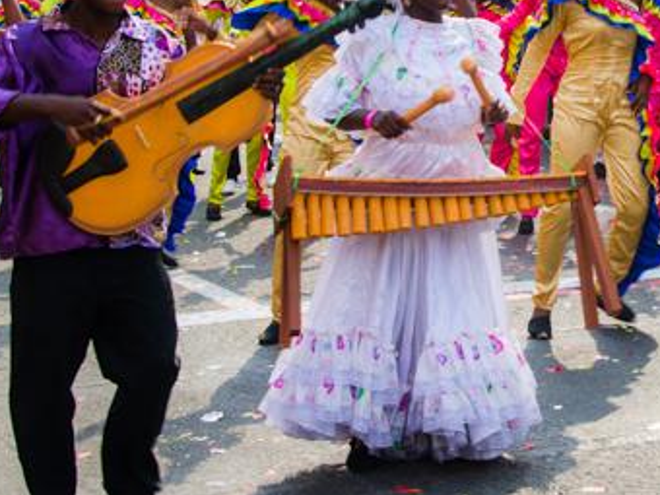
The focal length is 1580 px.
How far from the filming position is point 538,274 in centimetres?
796

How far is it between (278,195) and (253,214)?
668 cm

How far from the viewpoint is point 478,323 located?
5877mm

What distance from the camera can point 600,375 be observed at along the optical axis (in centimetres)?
724

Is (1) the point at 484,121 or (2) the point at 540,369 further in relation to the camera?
(2) the point at 540,369

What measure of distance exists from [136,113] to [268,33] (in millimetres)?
492

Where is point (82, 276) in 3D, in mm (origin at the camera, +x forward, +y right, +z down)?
(5095, -776, 89)

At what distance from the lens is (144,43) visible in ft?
16.8

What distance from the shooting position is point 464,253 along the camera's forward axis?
19.5 ft

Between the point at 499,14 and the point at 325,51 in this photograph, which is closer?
the point at 325,51

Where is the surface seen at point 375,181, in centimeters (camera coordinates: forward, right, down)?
(566, 16, -24)

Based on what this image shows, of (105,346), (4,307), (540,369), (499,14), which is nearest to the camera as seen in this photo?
(105,346)

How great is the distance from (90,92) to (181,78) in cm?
35

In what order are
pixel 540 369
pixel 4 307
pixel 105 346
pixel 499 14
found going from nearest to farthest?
pixel 105 346 → pixel 540 369 → pixel 4 307 → pixel 499 14

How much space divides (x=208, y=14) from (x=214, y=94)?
31.9 ft

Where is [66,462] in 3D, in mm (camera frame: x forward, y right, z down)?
(5268, -845, 694)

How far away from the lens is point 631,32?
319 inches

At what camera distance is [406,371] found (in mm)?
5918

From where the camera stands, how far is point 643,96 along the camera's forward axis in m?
8.19

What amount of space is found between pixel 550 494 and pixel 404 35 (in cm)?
182

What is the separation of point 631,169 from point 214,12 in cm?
725

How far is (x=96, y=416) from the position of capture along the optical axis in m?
7.04
